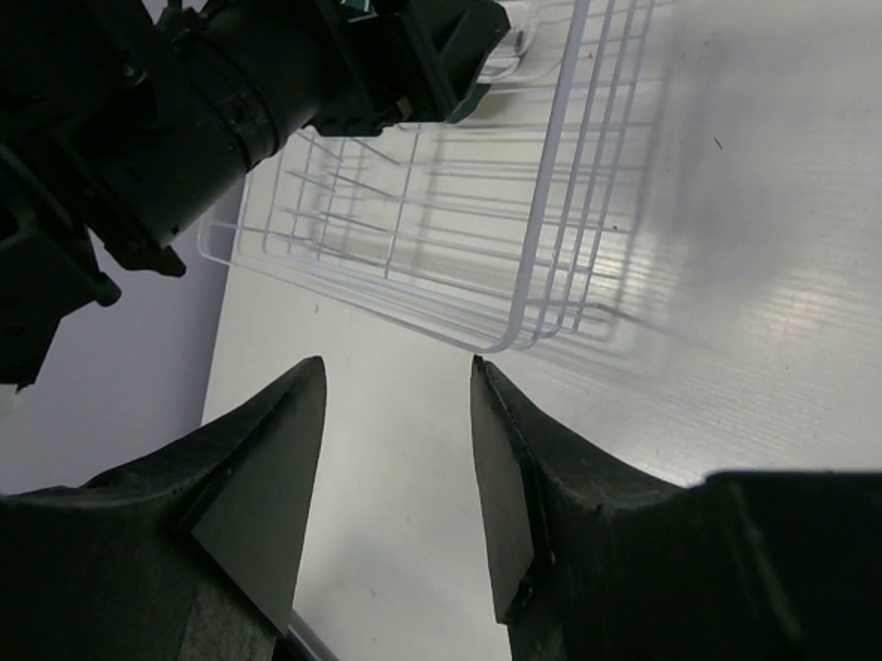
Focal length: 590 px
Tool tip moves 23 inches along its heading. Still short of the dish rack near (479, 232) afterwards? True or false?
false
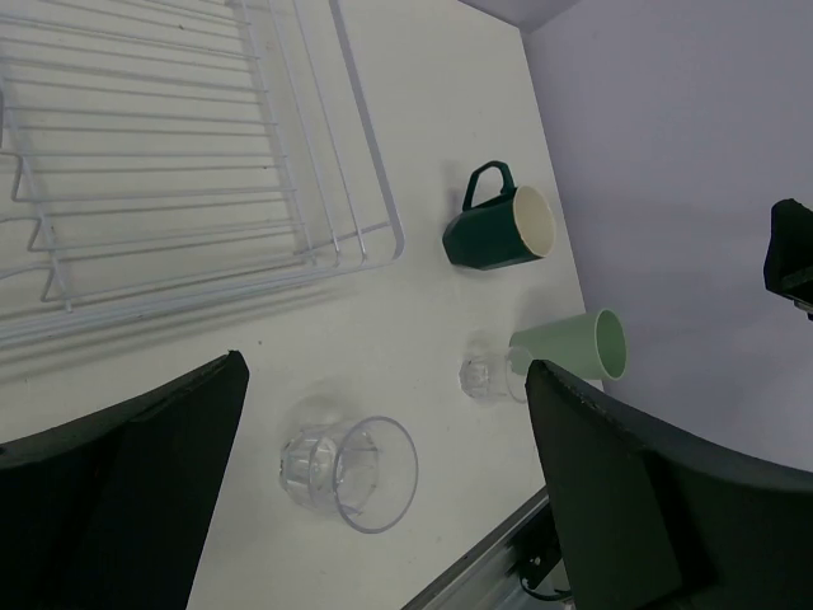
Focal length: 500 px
Tool tip moves 6 inches along its heading. Still short of the dark green mug near (510, 229) afterwards? True or false?
true
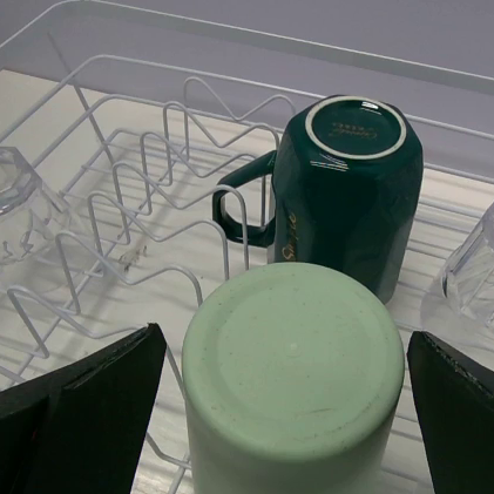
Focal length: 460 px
Tool tip moves 2 inches along its heading. Still short of the dark green mug near (345, 167) afterwards? True or false?
true
